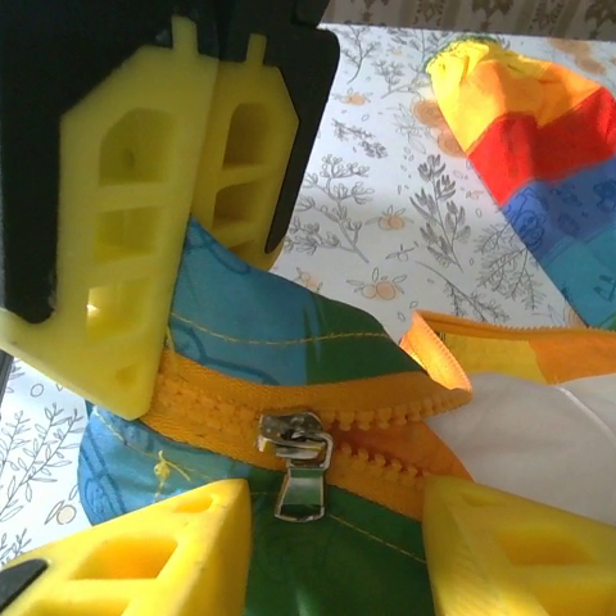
[request] Tell me the up/down offset of the metal slider relative to the end effector's line of sight in the wrist image.
[reply] Up: 0.7 inches
[request] The metal slider sideways from the fingers: how far?
[reply] Left: 0.3 inches
[request] depth from camera for the metal slider
a) 3.3 inches b) 7.4 inches c) 2.2 inches d) 4.9 inches
[reply] a) 3.3 inches
